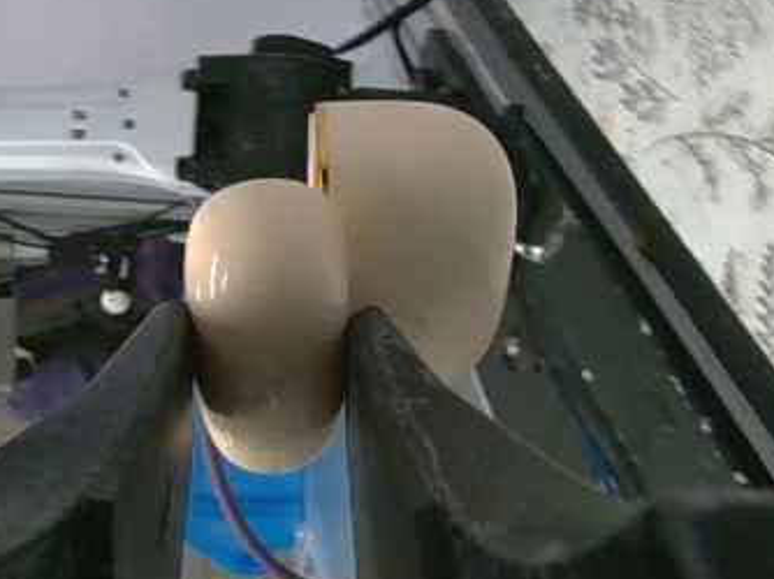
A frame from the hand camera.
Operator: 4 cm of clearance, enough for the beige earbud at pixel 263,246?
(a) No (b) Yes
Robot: b
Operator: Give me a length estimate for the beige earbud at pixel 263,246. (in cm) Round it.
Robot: 4 cm
